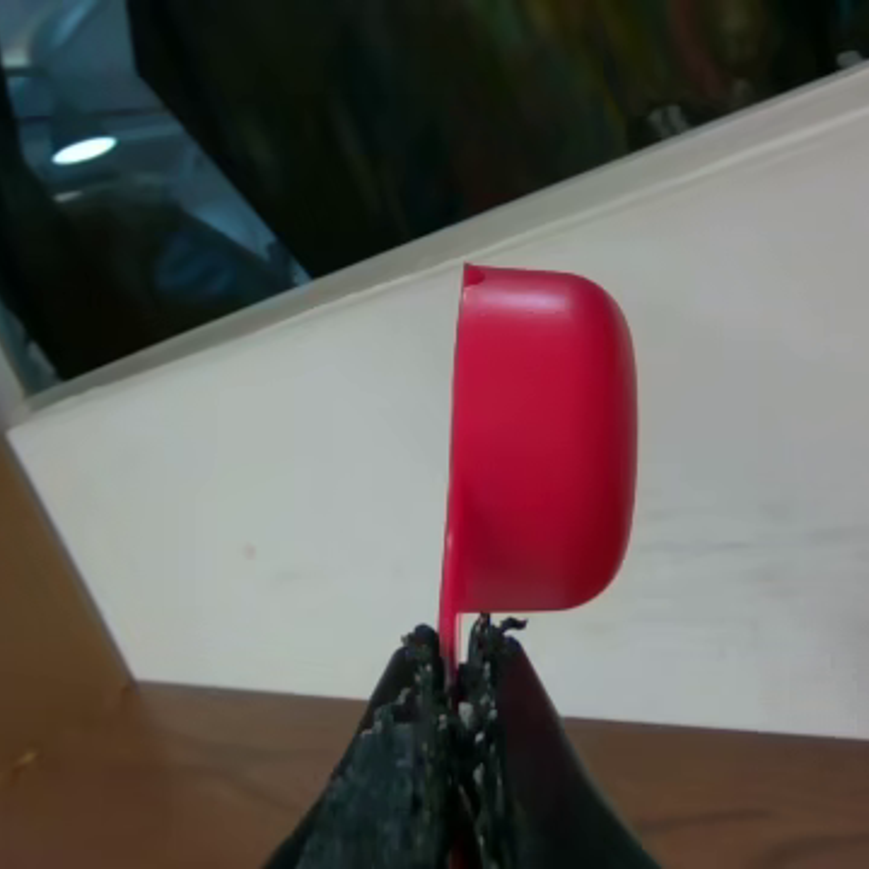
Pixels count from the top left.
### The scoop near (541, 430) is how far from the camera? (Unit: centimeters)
Seen from the camera, the scoop near (541, 430) lies at a depth of 9.5 cm.

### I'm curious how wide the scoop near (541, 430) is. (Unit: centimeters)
A grasp on the scoop near (541, 430) requires a jaw opening of about 2.3 cm.

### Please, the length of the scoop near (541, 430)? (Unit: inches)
Physically, the scoop near (541, 430) is about 1.7 in in length.

